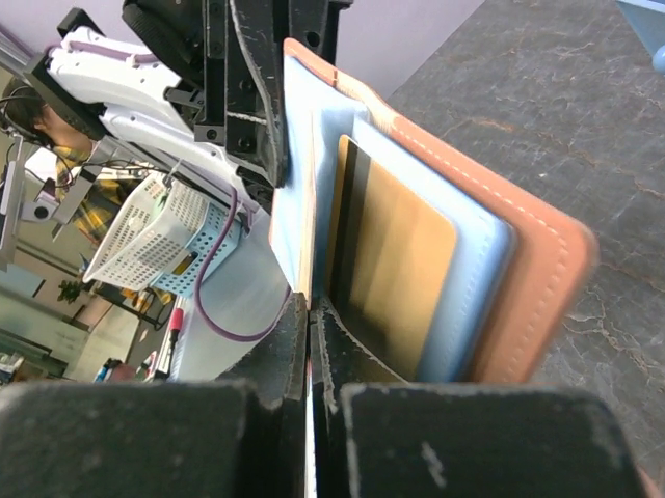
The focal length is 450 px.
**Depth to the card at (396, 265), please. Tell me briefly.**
The card at (396, 265) appears at a camera distance of 0.121 m.

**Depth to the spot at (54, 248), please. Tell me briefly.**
The spot at (54, 248) appears at a camera distance of 4.925 m.

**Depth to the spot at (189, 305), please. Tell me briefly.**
The spot at (189, 305) appears at a camera distance of 0.928 m.

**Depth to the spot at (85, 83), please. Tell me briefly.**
The spot at (85, 83) appears at a camera distance of 0.441 m.

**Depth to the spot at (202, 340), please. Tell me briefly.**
The spot at (202, 340) appears at a camera distance of 0.766 m.

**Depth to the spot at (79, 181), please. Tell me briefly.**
The spot at (79, 181) appears at a camera distance of 0.814 m.

